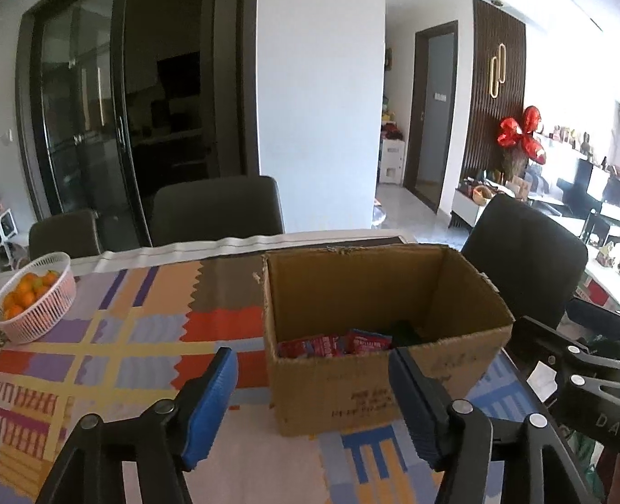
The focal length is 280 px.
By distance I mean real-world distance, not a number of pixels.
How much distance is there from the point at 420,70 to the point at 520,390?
142.11 inches

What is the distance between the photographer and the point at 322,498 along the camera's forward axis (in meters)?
0.198

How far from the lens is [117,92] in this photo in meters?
1.054

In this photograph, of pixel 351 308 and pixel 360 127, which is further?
pixel 360 127

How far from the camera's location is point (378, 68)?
1.119m

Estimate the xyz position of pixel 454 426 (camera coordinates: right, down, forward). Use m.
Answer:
(0.045, 0.053, 0.066)

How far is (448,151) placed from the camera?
237.6cm

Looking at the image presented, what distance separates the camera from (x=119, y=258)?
591 mm

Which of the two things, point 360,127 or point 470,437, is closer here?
point 470,437

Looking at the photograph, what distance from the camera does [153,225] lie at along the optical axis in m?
0.708

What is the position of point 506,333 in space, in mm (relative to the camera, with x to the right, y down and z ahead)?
(183, 70, 204)

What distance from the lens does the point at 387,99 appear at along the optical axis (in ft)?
11.713

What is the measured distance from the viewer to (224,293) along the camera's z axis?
482 millimetres

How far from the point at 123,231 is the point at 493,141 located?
3063mm

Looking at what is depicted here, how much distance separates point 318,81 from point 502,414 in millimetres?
1353

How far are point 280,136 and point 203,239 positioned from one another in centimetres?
74.9

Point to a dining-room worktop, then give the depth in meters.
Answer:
(102, 334), 0.376 meters

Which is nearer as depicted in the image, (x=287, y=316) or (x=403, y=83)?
(x=287, y=316)
